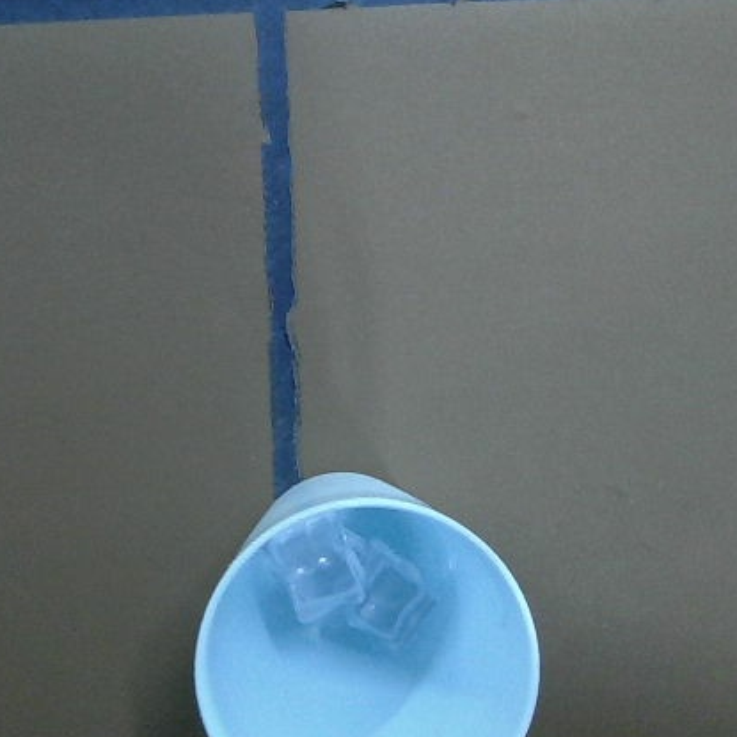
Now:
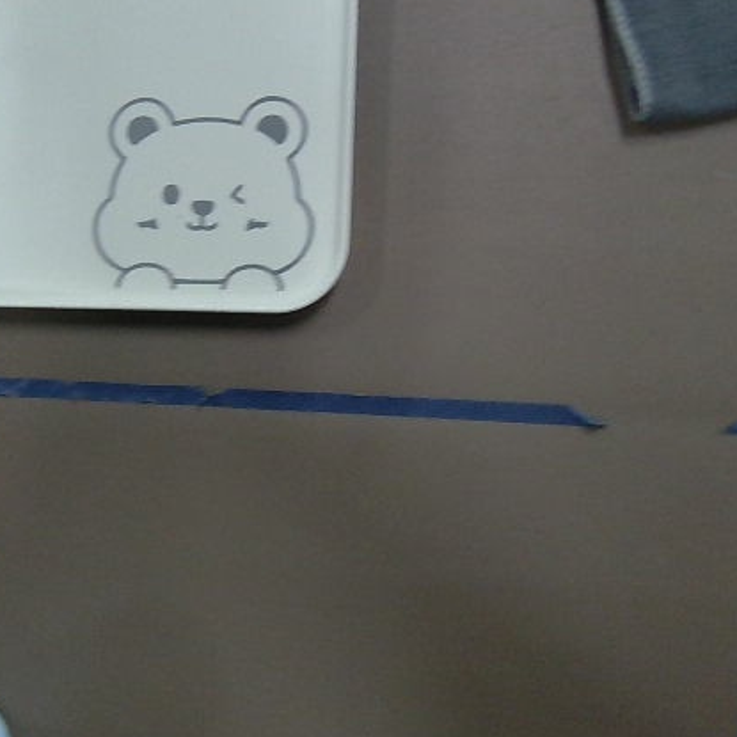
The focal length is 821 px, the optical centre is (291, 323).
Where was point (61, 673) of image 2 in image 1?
[482, 423]
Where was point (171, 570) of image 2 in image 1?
[641, 246]
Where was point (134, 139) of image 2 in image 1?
out of view
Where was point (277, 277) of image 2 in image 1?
out of view
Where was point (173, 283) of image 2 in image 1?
out of view
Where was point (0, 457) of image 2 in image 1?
[346, 101]
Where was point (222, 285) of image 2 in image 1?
out of view
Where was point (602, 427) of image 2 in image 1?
out of view
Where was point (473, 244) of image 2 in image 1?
out of view
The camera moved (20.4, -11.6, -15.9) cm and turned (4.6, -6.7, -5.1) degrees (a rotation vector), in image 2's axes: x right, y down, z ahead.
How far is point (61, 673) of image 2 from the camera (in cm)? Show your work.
In image 1: (482, 423)
Lens distortion: small
Corrected for the turn = (482, 423) rotated by (-4.6, 6.7, 5.1) degrees = (577, 517)
Parallax in x = 577 − 61 = 516 px
Pixels from centre = 577 − 291 = 286 px
Depth = (focal length × move right − pixels from centre × move ahead) ÷ parallax = (821 × 20.4 − 286 × (-15.9)) ÷ 516 = (16748.4 − (-4547.4)) ÷ 516 = 21295.8 ÷ 516 = 41.3 cm
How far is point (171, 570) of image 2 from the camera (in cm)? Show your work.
In image 1: (641, 246)
Lens distortion: small
Corrected for the turn = (641, 246) rotated by (-4.6, 6.7, 5.1) degrees = (763, 347)
Parallax in x = 763 − 171 = 592 px
Pixels from centre = 763 − 291 = 472 px
Depth = (focal length × move right − pixels from centre × move ahead) ÷ parallax = (821 × 20.4 − 472 × (-15.9)) ÷ 592 = (16748.4 − (-7504.8)) ÷ 592 = 24253.2 ÷ 592 = 41.0 cm
